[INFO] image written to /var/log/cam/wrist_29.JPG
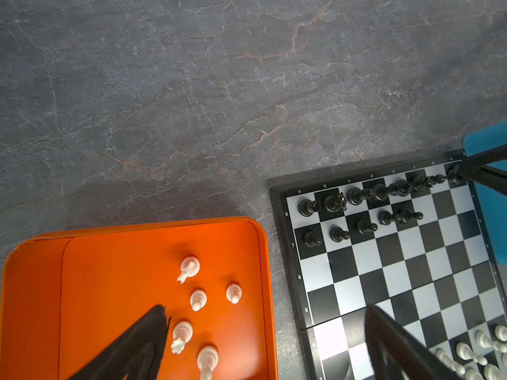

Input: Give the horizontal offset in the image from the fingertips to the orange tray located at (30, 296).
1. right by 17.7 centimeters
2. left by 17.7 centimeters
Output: 2
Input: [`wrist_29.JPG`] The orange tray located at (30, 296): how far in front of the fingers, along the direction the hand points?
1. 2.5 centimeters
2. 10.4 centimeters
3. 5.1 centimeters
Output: 3
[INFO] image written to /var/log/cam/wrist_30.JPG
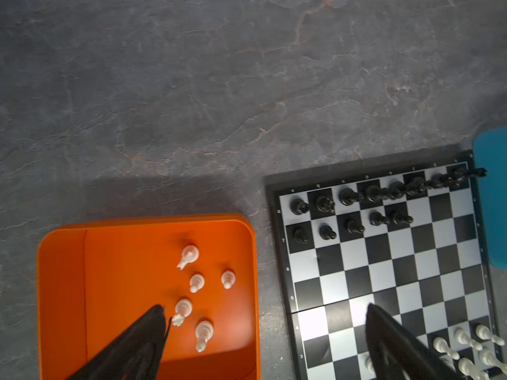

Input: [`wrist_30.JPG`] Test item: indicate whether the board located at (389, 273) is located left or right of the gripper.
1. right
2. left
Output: 1
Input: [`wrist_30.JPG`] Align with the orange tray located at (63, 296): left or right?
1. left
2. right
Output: 1
